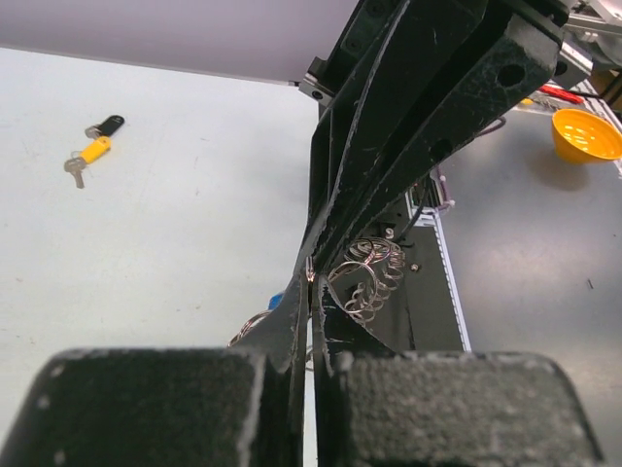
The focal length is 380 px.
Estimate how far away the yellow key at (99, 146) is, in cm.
50.7
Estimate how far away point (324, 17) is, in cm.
64.7
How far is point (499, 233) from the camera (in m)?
0.537
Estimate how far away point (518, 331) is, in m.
0.448
